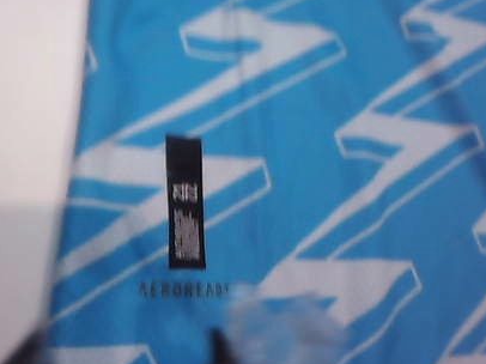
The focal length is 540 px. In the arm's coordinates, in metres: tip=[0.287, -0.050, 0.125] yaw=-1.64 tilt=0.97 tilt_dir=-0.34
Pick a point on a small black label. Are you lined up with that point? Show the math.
Small black label: at (186, 201)
Going straight down, the gripper lands at: (38, 356)
Gap right in the picture ≈ 0.050 m
Gap up in the picture ≈ 0.058 m
Picture right, in the arm's axes = (cos(yaw), sin(yaw)) = (cos(-1.64), sin(-1.64)) = (-0.069, -0.998)
Picture up, in the arm's axes = (-sin(yaw), cos(yaw)) = (0.998, -0.069)
Move = gap right × picture right + gap up × picture up = 0.050 × (-0.069, -0.998) + 0.058 × (0.998, -0.069) = (0.054, -0.054) m
Target = tip + move = (0.287, -0.050) + (0.054, -0.054) = (0.341, -0.104) m
Length of the move = √(0.054² + (-0.054)²) = 0.076 m
Lined up (within 0.02 m)? 0.076 ≥ 0.02, so no
